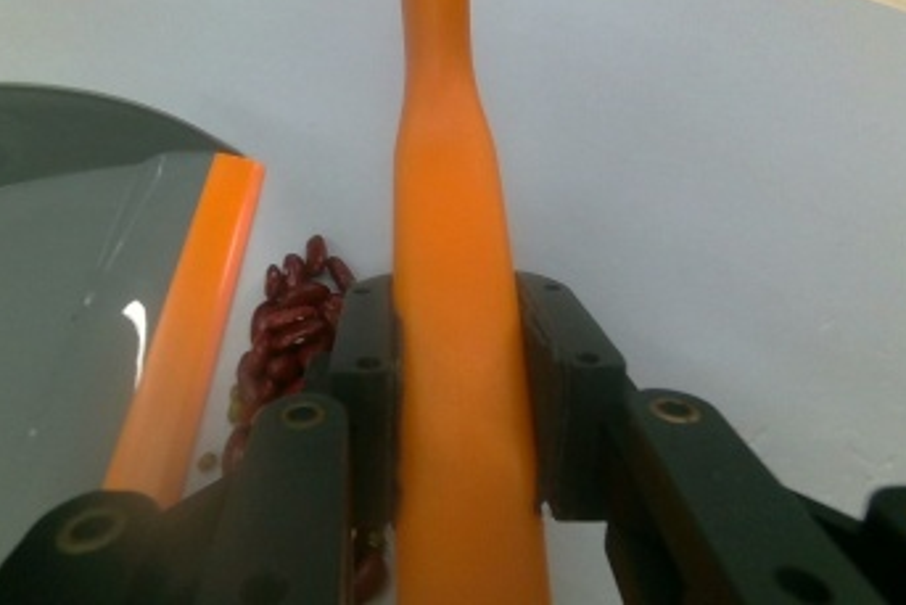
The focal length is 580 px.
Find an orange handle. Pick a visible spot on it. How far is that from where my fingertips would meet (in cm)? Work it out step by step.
Where the fingertips would meet: at (445, 320), depth ≈ 11.2 cm
Orange handle: at (468, 521), depth ≈ 7.7 cm
Ahead = object depth − fingertip depth = 7.7 − 11.2 = -3.5 cm
Right of the fingertips ≈ 0.0 cm
Down from the fingertips ≈ 2.5 cm
Straight-line distance = √(ahead² + right² + down²) = √((-3.5)² + 0.0² + 2.5²) = 4.3 cm
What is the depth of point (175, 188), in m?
0.20
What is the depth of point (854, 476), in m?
0.15
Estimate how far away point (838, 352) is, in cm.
17.1
